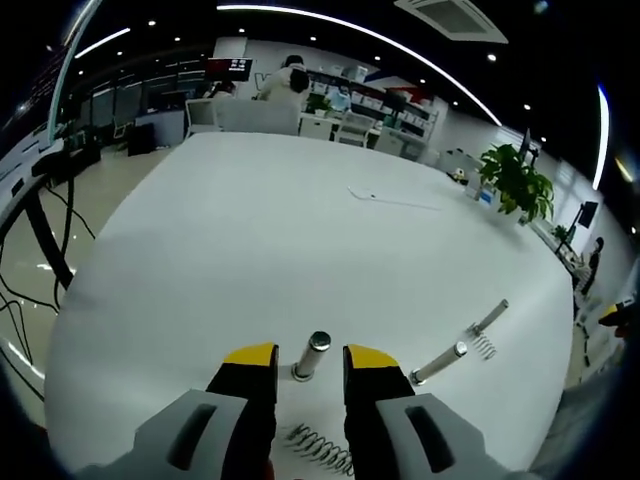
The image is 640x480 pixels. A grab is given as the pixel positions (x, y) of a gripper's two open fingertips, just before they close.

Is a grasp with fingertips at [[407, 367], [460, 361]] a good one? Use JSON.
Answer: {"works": true}

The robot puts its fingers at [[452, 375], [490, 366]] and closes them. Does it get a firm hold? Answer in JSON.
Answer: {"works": false, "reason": "misses"}

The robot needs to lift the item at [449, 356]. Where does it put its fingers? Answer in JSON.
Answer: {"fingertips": [[417, 350], [455, 379]]}

